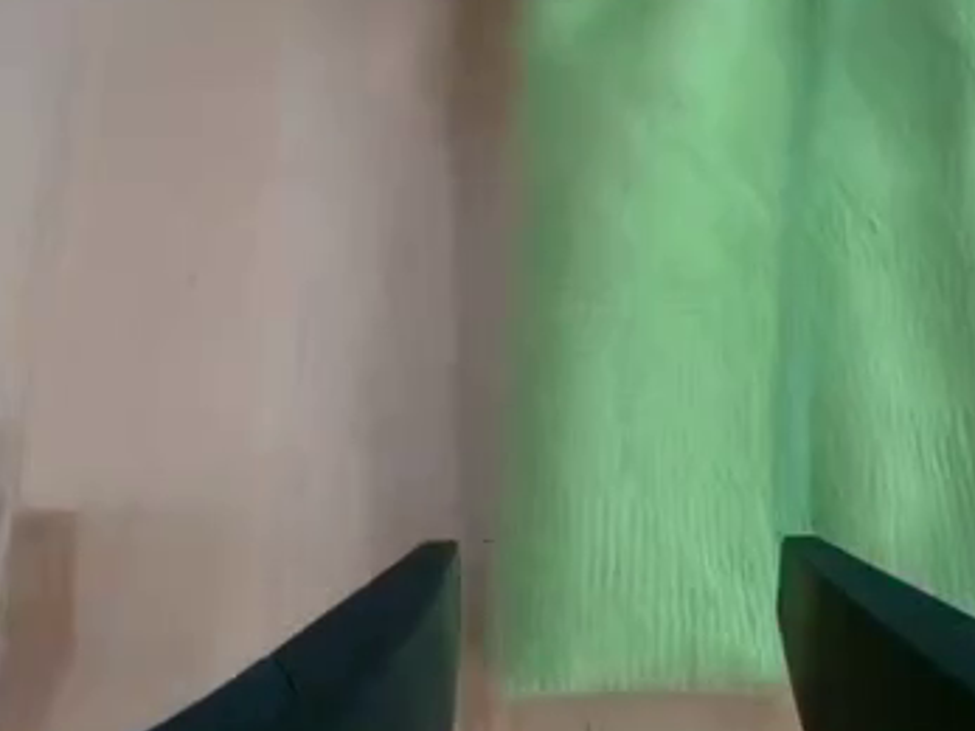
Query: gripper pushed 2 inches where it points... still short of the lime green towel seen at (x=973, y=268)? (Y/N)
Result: Y
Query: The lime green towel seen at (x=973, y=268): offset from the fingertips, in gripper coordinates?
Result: right by 2.8 inches / up by 0.9 inches / forward by 2.9 inches
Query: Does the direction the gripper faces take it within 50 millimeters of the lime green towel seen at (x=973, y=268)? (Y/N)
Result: N
